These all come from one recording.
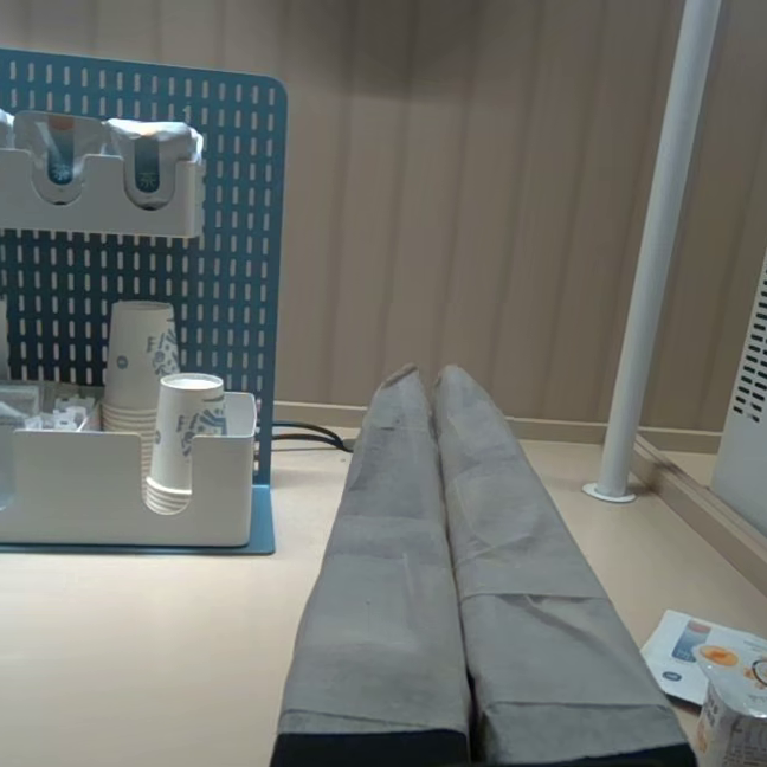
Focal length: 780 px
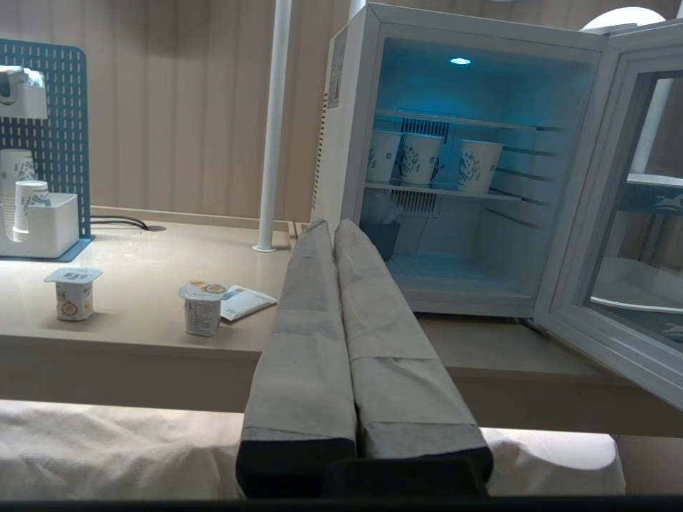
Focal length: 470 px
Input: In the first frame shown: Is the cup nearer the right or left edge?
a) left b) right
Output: a
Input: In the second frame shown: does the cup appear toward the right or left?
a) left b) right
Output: b
